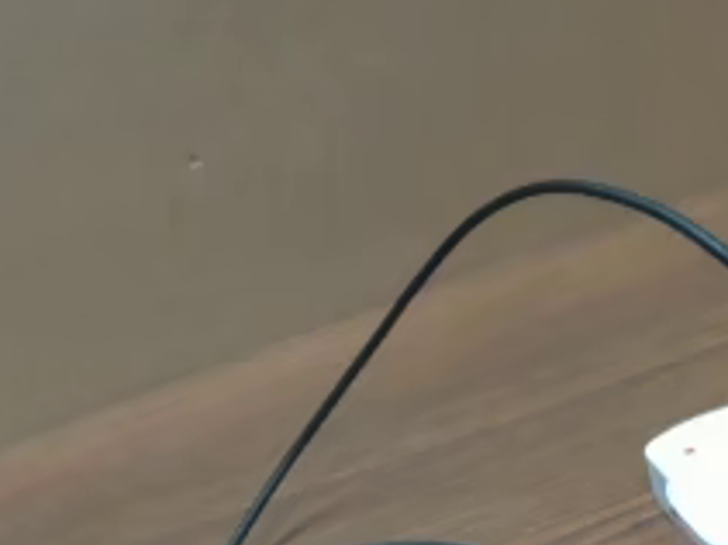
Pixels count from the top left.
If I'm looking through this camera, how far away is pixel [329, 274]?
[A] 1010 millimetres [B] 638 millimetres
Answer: [B]
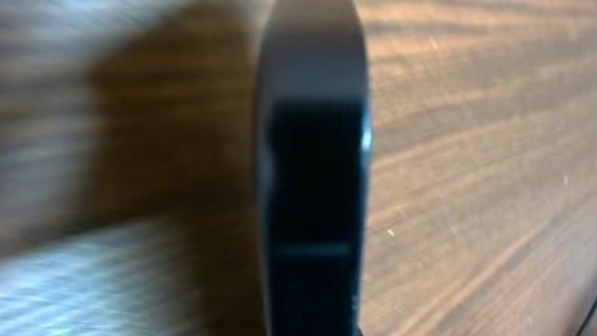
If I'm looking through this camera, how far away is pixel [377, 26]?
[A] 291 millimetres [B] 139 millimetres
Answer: [B]
